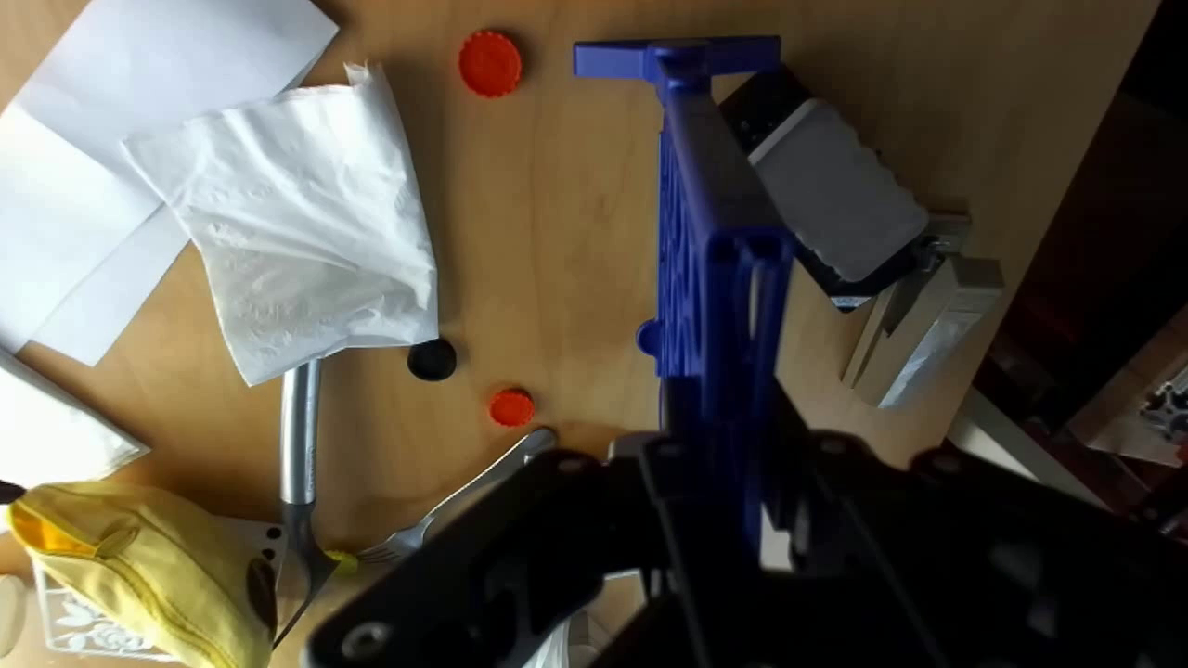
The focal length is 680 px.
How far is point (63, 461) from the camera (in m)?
0.460
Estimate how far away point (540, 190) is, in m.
0.382
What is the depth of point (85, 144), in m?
0.342
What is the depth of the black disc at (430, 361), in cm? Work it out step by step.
Physical size ≈ 3.2 cm
Edge pixels: (409, 368), (457, 354)
Size in the image = √((457 − 409)² + (368 − 354)²) = 50 px
Distance = focal length × physical size ÷ size in the image = 680 × 3.2 ÷ 50 = 43.5 cm
